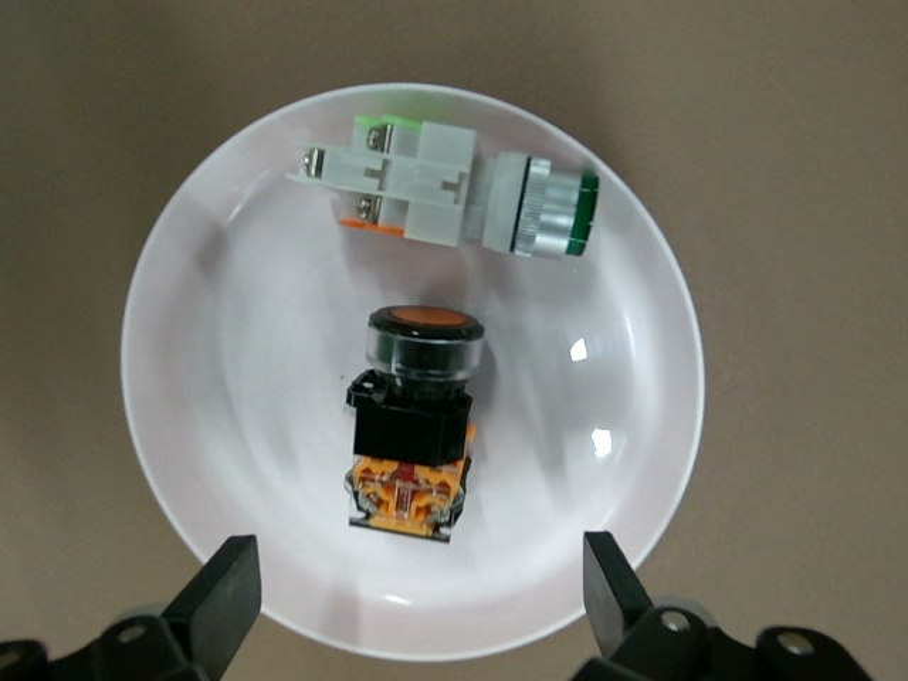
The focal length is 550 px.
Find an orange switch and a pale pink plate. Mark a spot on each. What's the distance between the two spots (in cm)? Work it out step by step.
Orange switch: pixel (416, 426), depth ≈ 15.8 cm
Pale pink plate: pixel (178, 271), depth ≈ 18.0 cm
Gap in the image plane ≈ 9.3 cm
Depth gap = 18.0 - 15.8 = 2.2 cm
Distance = √(gap in the image plane² + depth gap²) = √(9.3² + 2.2²) = 9.6 cm
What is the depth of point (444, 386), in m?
0.159
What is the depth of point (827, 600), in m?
0.185
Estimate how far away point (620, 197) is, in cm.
15.3
